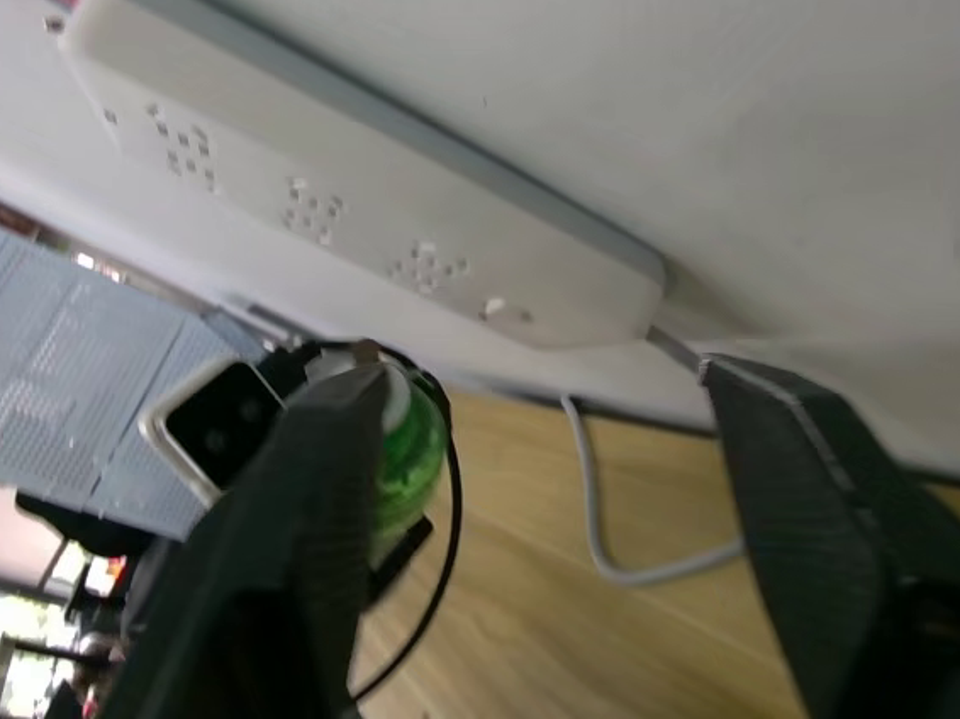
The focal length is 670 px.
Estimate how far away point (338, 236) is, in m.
0.22
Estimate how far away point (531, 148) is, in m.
0.17
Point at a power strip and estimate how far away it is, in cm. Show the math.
Location: (373, 194)
Endpoints: (65, 27), (646, 331)
Size in pixels = √((646 − 65)² + (331 − 27)²) = 656 px
True size ≈ 17.2 cm
Distance = focal length × true size ÷ size in pixels = 670 × 17.2 ÷ 656 = 17.6 cm
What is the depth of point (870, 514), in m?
0.07
